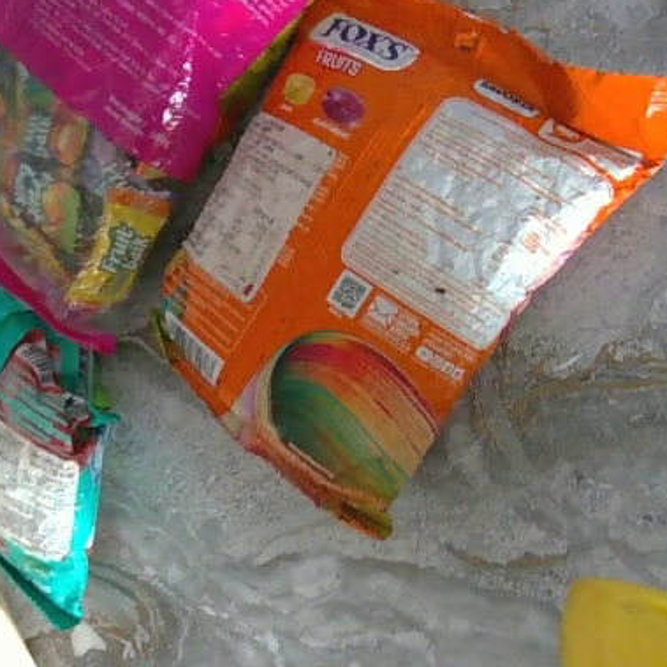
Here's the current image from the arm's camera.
**Question:** A horizontal line sweeps up the photo from the bottom edge. Which of the orange packet at (425, 164) or the teal packet at (18, 419) does it touch first?
**Answer:** the teal packet

**Question:** If this image were rotated a full 360 degrees, on which side of the teal packet at (18, 419) would the orange packet at (425, 164) be, right or left?
**Answer:** right

**Question:** Imagine showing someone this image flipped left-to-right; which object would they see farther left, the teal packet at (18, 419) or the orange packet at (425, 164)?
**Answer:** the orange packet

